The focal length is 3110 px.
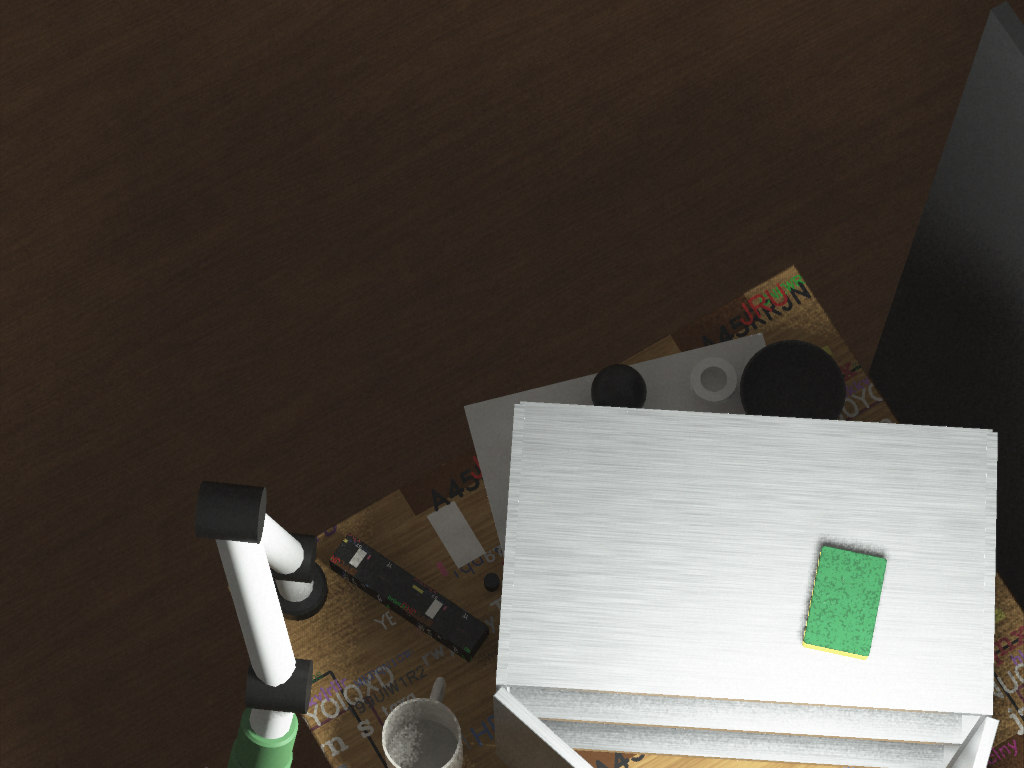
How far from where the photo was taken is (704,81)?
4.719m

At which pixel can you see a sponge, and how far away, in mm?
(844, 603), 3286 mm

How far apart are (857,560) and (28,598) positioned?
1591mm

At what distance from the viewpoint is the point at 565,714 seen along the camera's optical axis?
3.440m

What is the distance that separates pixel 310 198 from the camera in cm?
466.5

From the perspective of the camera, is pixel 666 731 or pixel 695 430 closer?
pixel 695 430

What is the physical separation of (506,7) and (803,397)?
4.072 feet

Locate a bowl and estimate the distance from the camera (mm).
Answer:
(793, 382), 3734 mm

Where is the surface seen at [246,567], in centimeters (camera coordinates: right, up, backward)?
(-25.4, -17.5, -297.5)

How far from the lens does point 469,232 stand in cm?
464.7

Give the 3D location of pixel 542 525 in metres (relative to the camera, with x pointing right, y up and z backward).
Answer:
(0.033, -0.152, -3.340)

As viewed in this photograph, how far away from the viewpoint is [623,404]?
144.51 inches

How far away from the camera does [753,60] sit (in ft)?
15.517

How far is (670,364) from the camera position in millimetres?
3746

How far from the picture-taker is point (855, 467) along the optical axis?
132.19 inches

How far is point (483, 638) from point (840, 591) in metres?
0.512

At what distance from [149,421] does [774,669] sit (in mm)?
1525

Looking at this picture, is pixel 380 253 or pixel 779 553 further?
pixel 380 253

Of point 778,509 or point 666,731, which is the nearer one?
point 778,509
